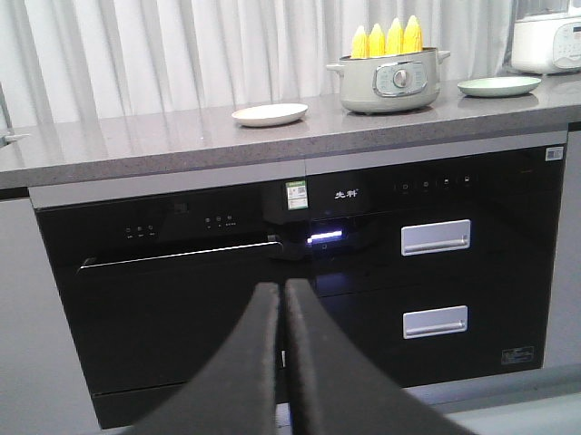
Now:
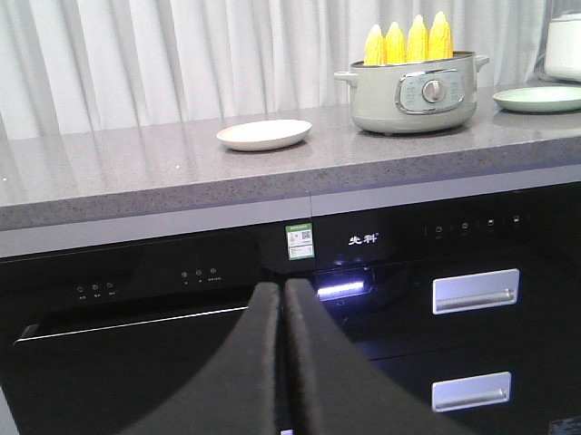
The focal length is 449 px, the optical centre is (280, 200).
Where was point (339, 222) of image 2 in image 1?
[327, 180]
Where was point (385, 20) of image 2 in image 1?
[372, 23]
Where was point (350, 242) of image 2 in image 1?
[336, 196]
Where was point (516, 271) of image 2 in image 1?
[468, 221]
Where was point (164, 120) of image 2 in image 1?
[186, 106]
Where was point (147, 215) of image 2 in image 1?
[180, 172]
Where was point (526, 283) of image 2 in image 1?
[477, 231]
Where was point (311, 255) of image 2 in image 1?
[306, 206]
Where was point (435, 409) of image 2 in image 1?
[406, 335]
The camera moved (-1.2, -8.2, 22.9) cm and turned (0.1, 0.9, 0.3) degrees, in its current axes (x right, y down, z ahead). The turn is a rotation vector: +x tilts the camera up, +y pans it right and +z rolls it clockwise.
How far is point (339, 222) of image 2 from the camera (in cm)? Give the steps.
In image 1: (327, 180)
Lens distortion: small
Corrected for the turn = (327, 180) rotated by (-0.1, -0.9, -0.3) degrees = (320, 181)
Parallax in y = 181 - 222 = -41 px
Pixels from centre = 181 - 200 = -19 px
Depth = (focal length * move down - pixels from centre * move ahead) / parallax = (449 * (-8.2) - (-19) * 22.9) / (-41) = (-3681.8 - (-435.1)) / (-41) = -3246.7 / (-41) = 79.2 cm
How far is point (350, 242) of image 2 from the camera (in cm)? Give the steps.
In image 1: (336, 196)
Lens distortion: small
Corrected for the turn = (336, 196) rotated by (-0.1, -0.9, -0.3) degrees = (329, 197)
Parallax in y = 197 - 242 = -45 px
Pixels from centre = 197 - 200 = -3 px
Depth = (focal length * move down - pixels from centre * move ahead) / parallax = (449 * (-8.2) - (-3) * 22.9) / (-45) = (-3681.8 - (-68.7)) / (-45) = -3613.1 / (-45) = 80.3 cm
